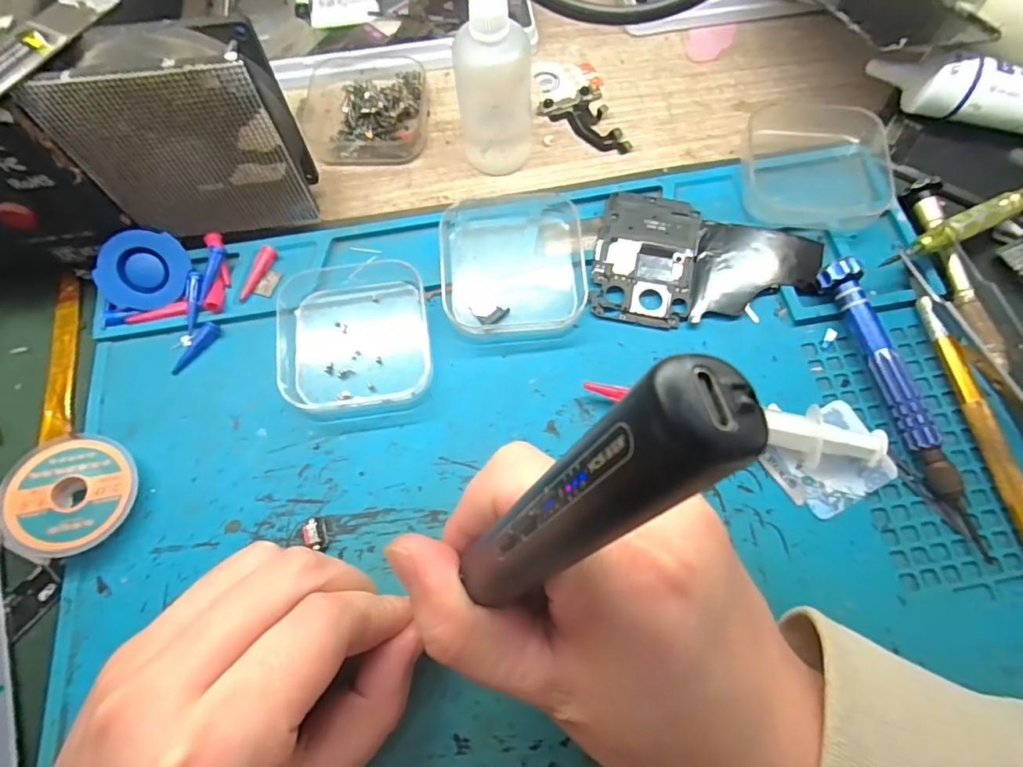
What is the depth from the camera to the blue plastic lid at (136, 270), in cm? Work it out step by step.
Opposite edges: (93, 269), (191, 269)
Real span across the view ~ 4.4 cm
Span in pixels = 191 - 93 = 98 px
Focal length ~ 530 px
Distance from the camera = focal length * real span / span in pixels = 530 * 4.4 / 98 = 23.8 cm
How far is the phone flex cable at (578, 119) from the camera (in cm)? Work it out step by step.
Opposite edges: (545, 98), (631, 150)
Real span across the view ~ 5.4 cm
Span in pixels = sqrt((631 - 545)**2 + (150 - 98)**2) = 100 px
Distance from the camera = focal length * real span / span in pixels = 530 * 5.4 / 100 = 28.6 cm
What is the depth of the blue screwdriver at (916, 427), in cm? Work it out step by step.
Opposite edges: (835, 261), (985, 560)
Real span across the view ~ 13.3 cm
Span in pixels = sqrt((985 - 835)**2 + (560 - 261)**2) = 335 px
Distance from the camera = focal length * real span / span in pixels = 530 * 13.3 / 335 = 21.0 cm
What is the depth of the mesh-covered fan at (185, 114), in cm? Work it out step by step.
Opposite edges: (13, 100), (285, 100)
Real span across the view ~ 11.4 cm
Span in pixels = 285 - 13 = 272 px
Distance from the camera = focal length * real span / span in pixels = 530 * 11.4 / 272 = 22.2 cm
